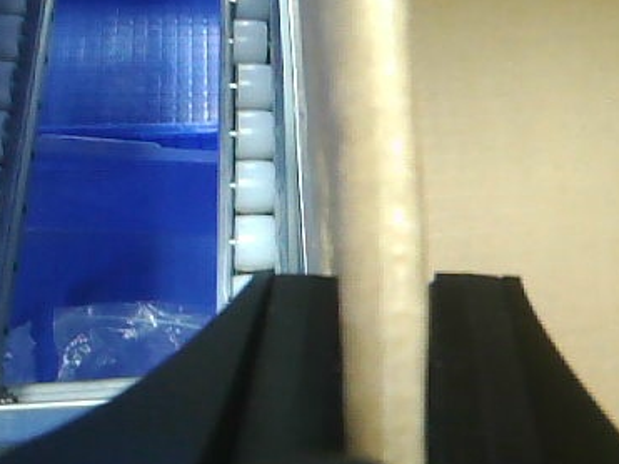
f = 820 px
Input: Distance from camera to point (262,236): does it exceed 100 centimetres?
Output: No
Input: Say the depth of point (357,74). No need to be exact. Say it as you would aloud.
Output: Ten centimetres
Input: Compare the depth of point (384,262) and point (189,438). Which is farther?
Output: Point (384,262)
Input: Report the depth value at point (279,416). No need to be exact. Say it as you would aloud.
Output: Nine centimetres
Input: Is point (252,24) nearer the camera than point (437,359) is?
Output: No
Input: How much is the distance from point (357,74) to point (262,236)? No need to be exact. Say it as you would aloud.
Output: Thirty-five centimetres
